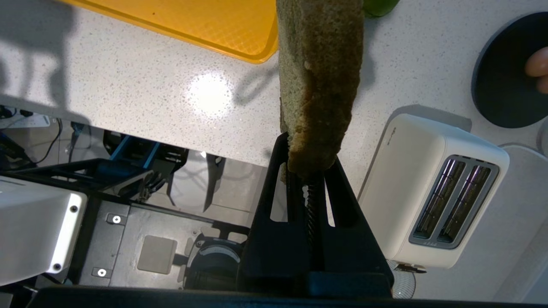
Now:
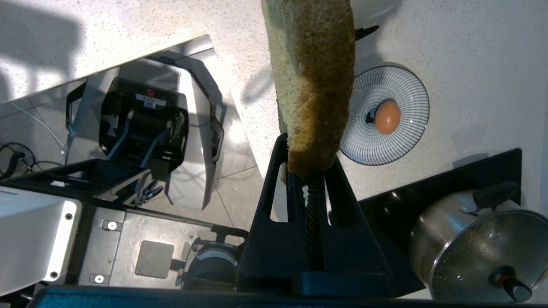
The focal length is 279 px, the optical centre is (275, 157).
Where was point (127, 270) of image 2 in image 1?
[130, 264]
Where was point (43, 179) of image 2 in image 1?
[49, 174]
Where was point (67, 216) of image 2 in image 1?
[72, 209]
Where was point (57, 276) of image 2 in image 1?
[60, 269]
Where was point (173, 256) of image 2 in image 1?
[176, 251]
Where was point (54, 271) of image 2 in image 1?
[57, 263]
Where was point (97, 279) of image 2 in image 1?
[100, 272]
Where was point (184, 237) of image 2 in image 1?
[188, 233]
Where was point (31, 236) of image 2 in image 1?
[38, 226]
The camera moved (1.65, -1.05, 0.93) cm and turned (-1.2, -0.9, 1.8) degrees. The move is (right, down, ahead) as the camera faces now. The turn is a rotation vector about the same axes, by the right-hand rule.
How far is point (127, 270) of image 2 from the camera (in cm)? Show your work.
Same point in image 1: (130, 264)
Lens distortion: small
Without the rotation = (130, 264) rotated by (1.2, 0.9, -1.8) degrees = (140, 261)
Shift in x = 140 - 127 = 13 px
Pixels from centre = 140 - 275 = -135 px
Depth = (focal length * move right - pixels from centre * move ahead) / shift = (279 * 1.65 - (-135) * 0.93) / 13 = (460.35 - (-125.55)) / 13 = 585.9 / 13 = 45.1 cm
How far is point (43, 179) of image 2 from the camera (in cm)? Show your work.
Same point in image 1: (49, 174)
Lens distortion: small
Without the rotation = (49, 174) rotated by (1.2, 0.9, -1.8) degrees = (57, 175)
Shift in x = 57 - 43 = 14 px
Pixels from centre = 57 - 275 = -218 px
Depth = (focal length * move right - pixels from centre * move ahead) / shift = (279 * 1.65 - (-218) * 0.93) / 14 = (460.35 - (-202.74)) / 14 = 663.09 / 14 = 47.4 cm
